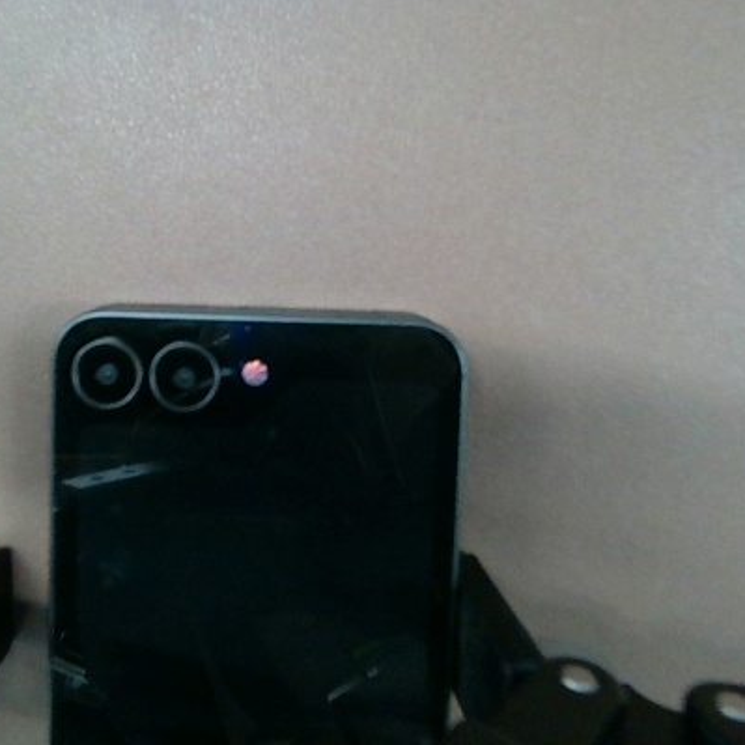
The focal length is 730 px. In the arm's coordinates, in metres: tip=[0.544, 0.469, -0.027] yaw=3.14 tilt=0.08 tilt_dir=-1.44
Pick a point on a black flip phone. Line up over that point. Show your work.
Black flip phone: at (256, 493)
Where the gripper would land: (231, 562)
Error right in the picture: about 0.008 m
Error up in the picture: about 0.026 m
Picture right, in the arm's axes = (cos(yaw), sin(yaw)) = (cos(3.14), sin(3.14)) = (-1.000, 0.002)
Picture up, in the arm's axes = (-sin(yaw), cos(yaw)) = (-0.002, -1.000)
Move = error right * picture right + error up * picture up = 0.008 * (-1.000, 0.002) + 0.026 * (-0.002, -1.000) = (-0.008, -0.026) m
Goal = tip + move = (0.544, 0.469) + (-0.008, -0.026) = (0.536, 0.443) m
Distance to move = sqrt((-0.008)^2 + (-0.026)^2) = 0.027 m
Lined up to begin with (within 0.02 m)? 0.027 >= 0.02, so no
